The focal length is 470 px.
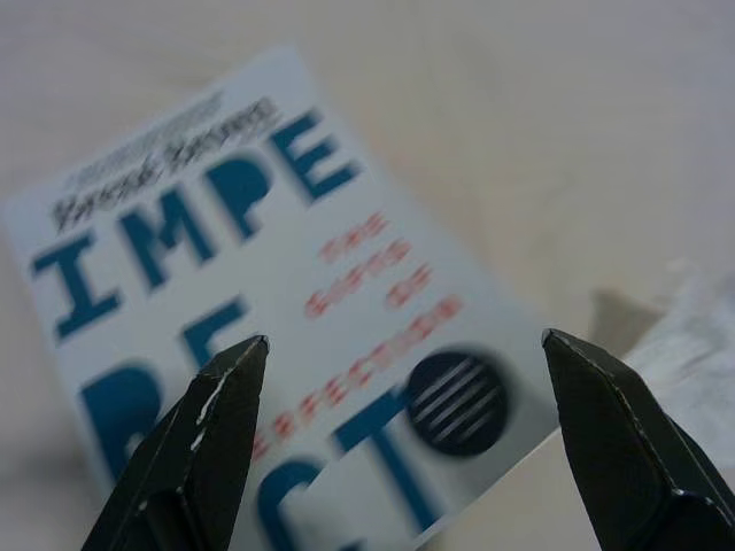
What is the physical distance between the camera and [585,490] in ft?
0.29

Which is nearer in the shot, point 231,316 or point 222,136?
point 231,316

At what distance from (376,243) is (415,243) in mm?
16

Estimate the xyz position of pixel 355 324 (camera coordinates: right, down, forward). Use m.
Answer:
(-0.004, 0.018, 0.167)

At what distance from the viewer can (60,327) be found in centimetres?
16.1

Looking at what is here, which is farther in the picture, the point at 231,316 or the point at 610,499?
the point at 231,316

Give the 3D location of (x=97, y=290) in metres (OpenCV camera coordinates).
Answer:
(-0.096, 0.006, 0.167)

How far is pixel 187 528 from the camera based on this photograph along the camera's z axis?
0.219 feet

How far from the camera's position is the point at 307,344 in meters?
0.16

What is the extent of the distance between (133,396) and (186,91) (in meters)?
0.15

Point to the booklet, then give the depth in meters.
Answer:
[264, 310], 0.167 meters

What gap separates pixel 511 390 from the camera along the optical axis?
0.15 m

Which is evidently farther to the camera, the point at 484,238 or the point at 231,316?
the point at 484,238

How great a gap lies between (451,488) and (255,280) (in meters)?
0.10

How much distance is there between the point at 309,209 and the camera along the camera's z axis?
0.629 ft

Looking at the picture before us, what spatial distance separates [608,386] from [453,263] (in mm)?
103

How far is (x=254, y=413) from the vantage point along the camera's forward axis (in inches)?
4.05

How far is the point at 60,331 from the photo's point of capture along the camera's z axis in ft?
0.53
